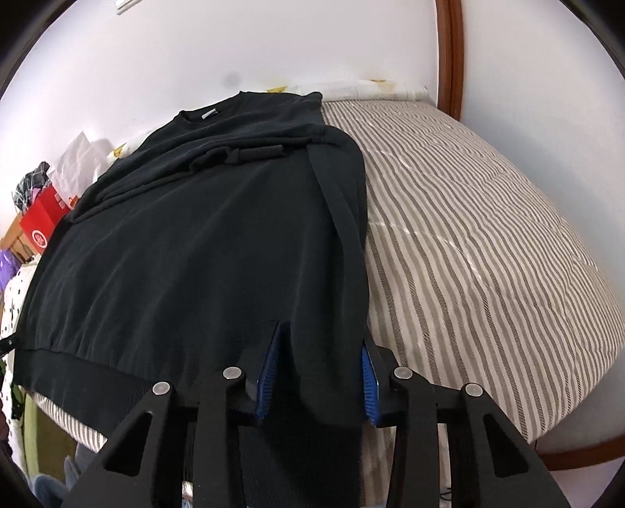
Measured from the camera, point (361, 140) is 295 mm away.
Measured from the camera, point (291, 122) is 297 mm away.
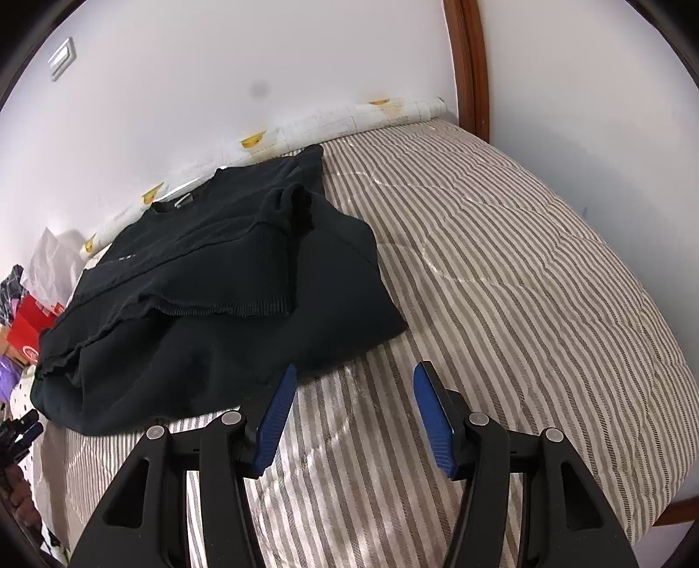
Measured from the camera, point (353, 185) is 305 mm away.
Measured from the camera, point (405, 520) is 105 mm away.
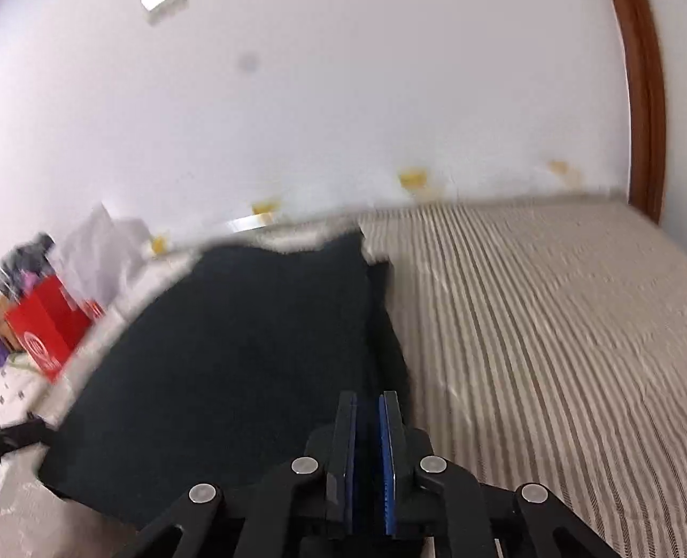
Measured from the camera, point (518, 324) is 241 mm away.
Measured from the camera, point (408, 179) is 531 mm away.
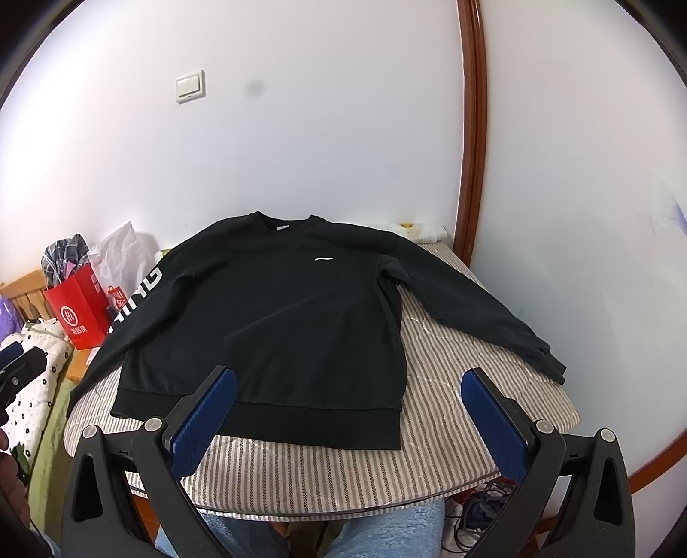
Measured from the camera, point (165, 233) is 680 mm away.
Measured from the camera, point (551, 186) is 415 mm away.
